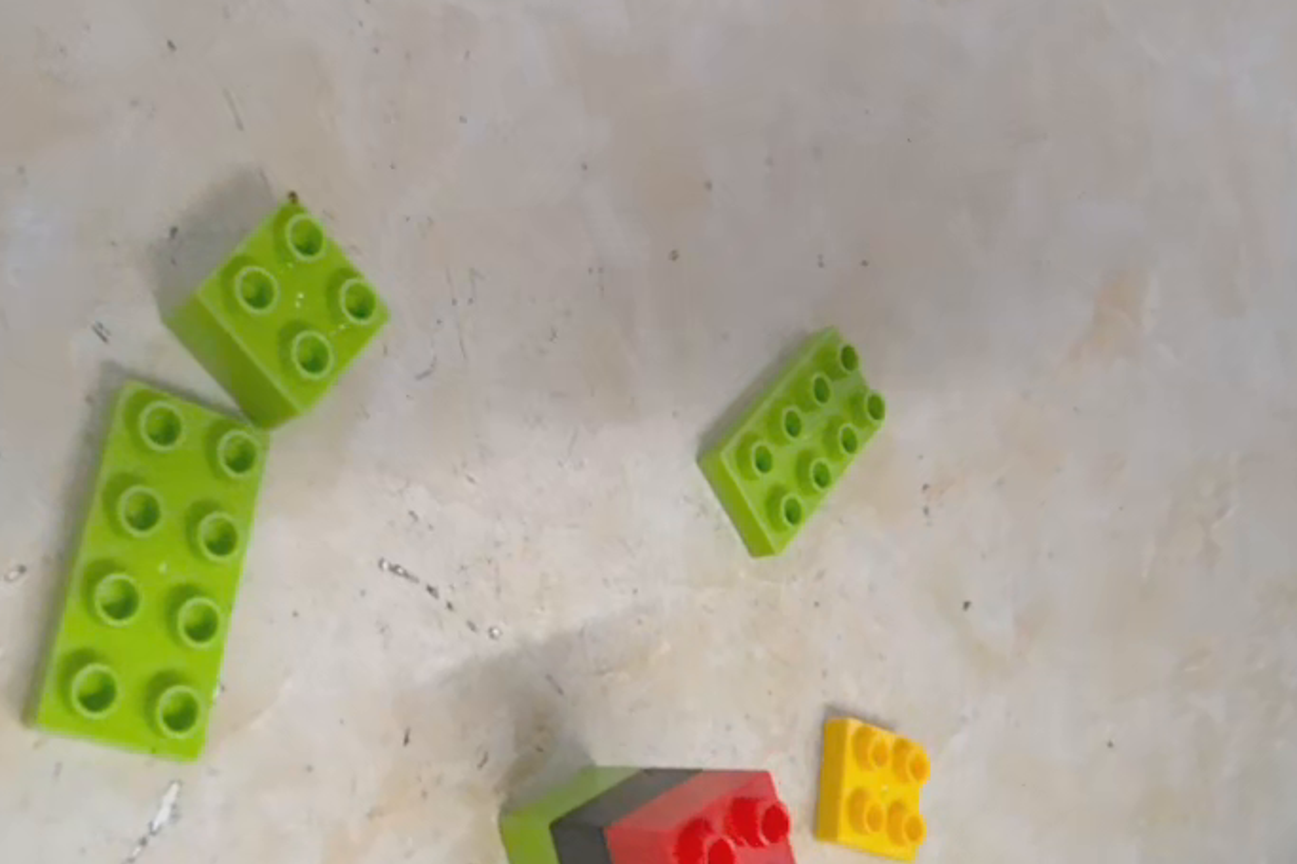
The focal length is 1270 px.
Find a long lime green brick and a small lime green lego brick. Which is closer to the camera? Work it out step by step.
Long lime green brick: at (808, 433), depth ≈ 35.3 cm
Small lime green lego brick: at (276, 321), depth ≈ 25.5 cm
Comparison: 25.5 < 35.3
Closer: small lime green lego brick
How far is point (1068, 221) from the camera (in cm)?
46.6
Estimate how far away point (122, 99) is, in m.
0.26
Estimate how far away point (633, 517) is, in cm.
32.4
